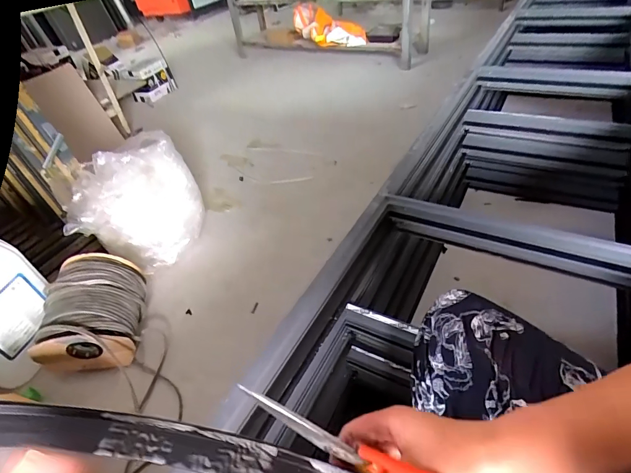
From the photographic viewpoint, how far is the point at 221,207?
1.750 m

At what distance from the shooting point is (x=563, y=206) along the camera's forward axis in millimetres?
1385

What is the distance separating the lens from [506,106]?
6.642 ft

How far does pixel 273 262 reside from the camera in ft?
4.482

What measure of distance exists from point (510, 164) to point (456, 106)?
31.8 cm

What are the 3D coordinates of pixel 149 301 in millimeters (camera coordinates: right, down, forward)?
(-571, 224, 1279)

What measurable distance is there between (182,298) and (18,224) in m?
1.126

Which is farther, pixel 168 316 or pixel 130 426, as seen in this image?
pixel 168 316

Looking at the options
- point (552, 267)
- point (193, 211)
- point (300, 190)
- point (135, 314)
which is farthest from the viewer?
point (300, 190)

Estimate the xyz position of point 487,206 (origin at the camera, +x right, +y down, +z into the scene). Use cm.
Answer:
(67.8, -11.8, 146.4)

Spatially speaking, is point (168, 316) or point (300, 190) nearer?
point (168, 316)

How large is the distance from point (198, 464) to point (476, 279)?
1.070 m

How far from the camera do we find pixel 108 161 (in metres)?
1.260

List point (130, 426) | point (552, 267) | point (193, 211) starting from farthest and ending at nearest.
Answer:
point (193, 211), point (552, 267), point (130, 426)

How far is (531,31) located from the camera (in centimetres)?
184.4

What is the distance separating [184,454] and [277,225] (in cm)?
117.5

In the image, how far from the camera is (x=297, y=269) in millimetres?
1338

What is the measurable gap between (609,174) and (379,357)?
1086mm

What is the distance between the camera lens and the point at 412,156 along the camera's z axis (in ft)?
3.626

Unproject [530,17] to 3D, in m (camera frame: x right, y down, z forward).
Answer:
(1.077, -1.099, 1.864)

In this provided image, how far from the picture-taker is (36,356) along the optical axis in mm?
1024

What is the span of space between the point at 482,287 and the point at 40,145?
5.180 ft

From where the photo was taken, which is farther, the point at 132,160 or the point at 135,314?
the point at 132,160
